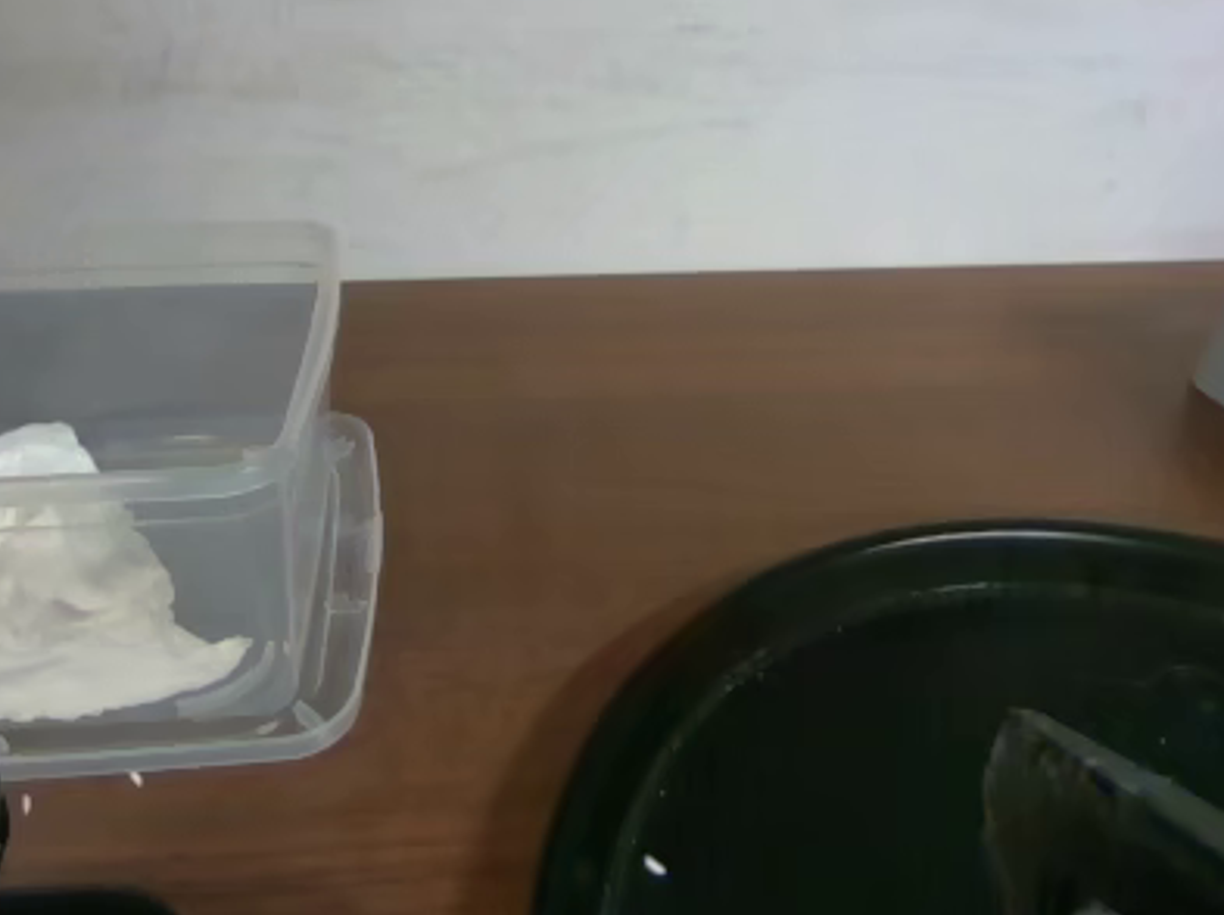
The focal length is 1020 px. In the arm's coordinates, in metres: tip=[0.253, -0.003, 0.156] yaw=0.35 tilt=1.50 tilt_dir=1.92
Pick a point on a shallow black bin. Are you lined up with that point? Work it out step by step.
Shallow black bin: pixel (764, 844)
Going straight down, the gripper lands: below the picture
Error right in the picture ≈ 0.073 m
Error up in the picture ≈ 0.116 m
Picture right, in the arm's axes = (cos(yaw), sin(yaw)) = (cos(0.35), sin(0.35)) = (0.939, 0.343)
Picture up, in the arm's axes = (-sin(yaw), cos(yaw)) = (-0.343, 0.939)
Move = error right · picture right + error up · picture up = 0.073 · (0.939, 0.343) + 0.116 · (-0.343, 0.939) = (0.029, 0.134) m
Target = tip + move = (0.253, -0.003) + (0.029, 0.134) = (0.282, 0.131) m
Length of the move = √(0.029² + 0.134²) = 0.137 m
Lined up (within 0.02 m)? 0.137 ≥ 0.02, so no
